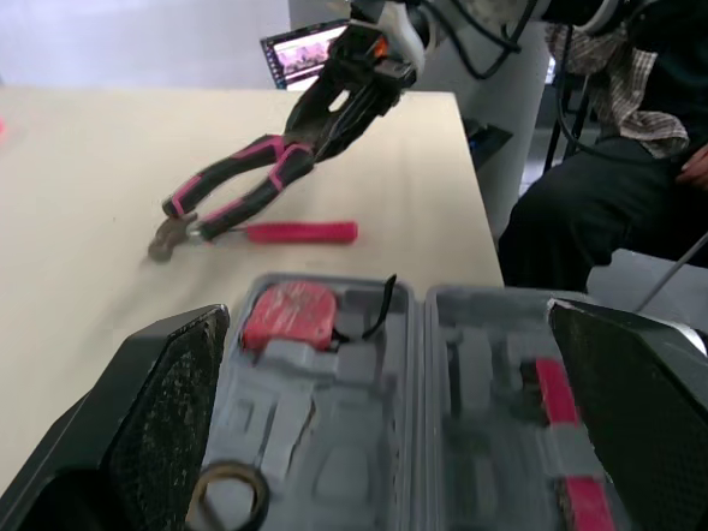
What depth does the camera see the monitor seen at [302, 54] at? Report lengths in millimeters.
967 mm
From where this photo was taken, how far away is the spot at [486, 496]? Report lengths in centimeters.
23.0 cm
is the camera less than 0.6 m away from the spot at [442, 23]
Yes
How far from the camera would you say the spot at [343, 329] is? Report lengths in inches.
12.6 in
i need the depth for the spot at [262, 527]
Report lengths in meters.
0.216 m
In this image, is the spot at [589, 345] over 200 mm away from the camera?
No
